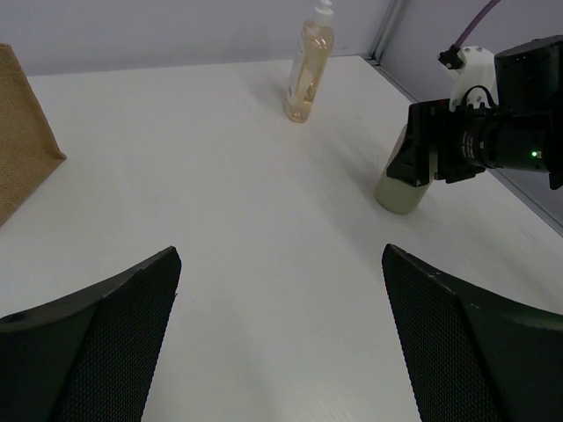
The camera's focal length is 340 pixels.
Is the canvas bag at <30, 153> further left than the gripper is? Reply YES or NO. YES
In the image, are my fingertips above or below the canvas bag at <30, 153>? below
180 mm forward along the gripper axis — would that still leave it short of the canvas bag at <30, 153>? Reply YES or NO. YES
